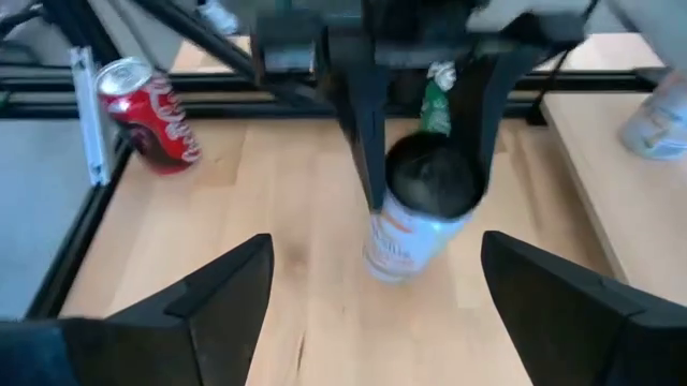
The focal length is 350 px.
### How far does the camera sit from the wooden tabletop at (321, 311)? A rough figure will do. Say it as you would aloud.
Thirty-two centimetres.

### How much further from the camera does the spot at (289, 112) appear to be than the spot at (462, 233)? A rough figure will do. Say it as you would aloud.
Ten centimetres.

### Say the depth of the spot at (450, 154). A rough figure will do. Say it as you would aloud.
Eighteen centimetres.

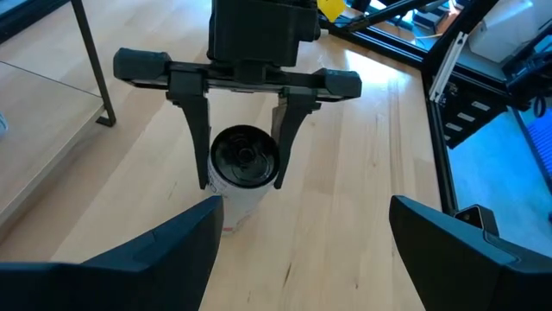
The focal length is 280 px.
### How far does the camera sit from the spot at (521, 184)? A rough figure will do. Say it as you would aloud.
One hundred ninety-five centimetres.

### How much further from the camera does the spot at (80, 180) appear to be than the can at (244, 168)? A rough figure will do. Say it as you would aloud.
Eleven centimetres.

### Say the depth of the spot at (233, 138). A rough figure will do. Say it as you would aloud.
Twenty-two centimetres.

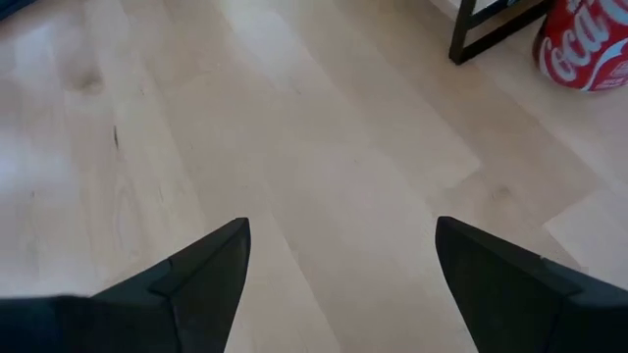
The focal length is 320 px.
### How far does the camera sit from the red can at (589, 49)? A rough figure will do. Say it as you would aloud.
Nineteen centimetres.

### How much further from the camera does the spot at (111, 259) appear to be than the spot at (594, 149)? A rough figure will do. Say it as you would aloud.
Four centimetres.

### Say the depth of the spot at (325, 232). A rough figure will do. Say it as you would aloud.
Twenty-two centimetres.

